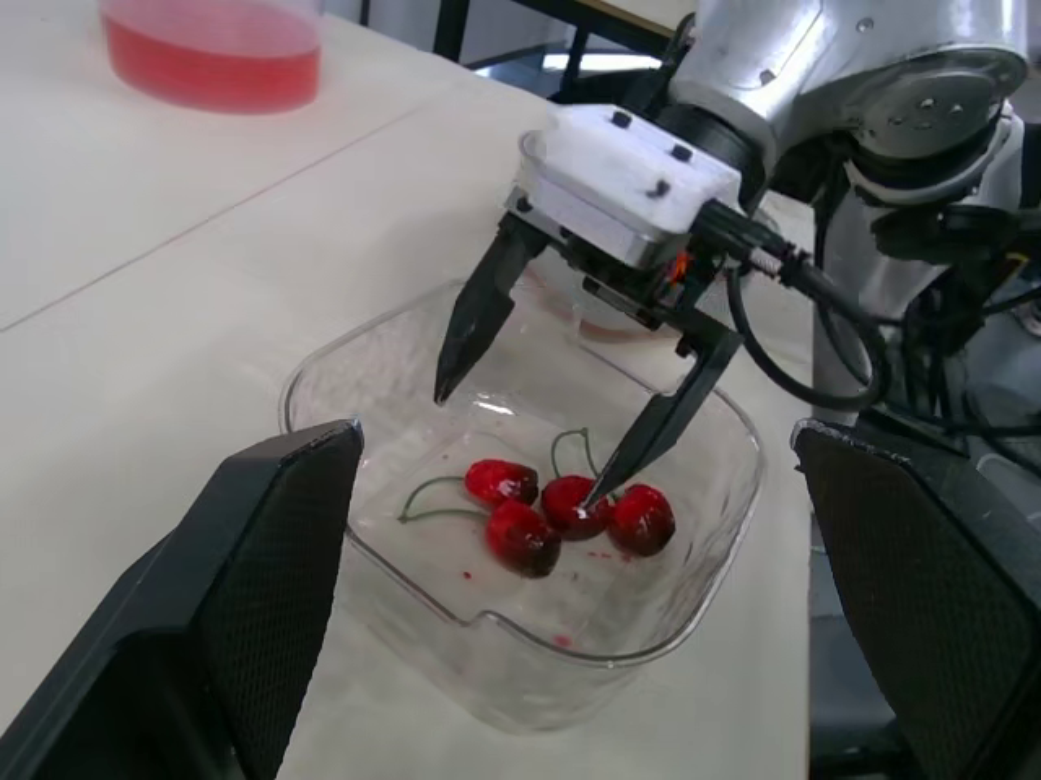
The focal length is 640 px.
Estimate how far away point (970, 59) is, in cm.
21.3
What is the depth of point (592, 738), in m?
0.227
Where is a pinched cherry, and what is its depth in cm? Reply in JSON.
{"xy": [641, 527], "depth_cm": 28.3}
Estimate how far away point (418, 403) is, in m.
0.311
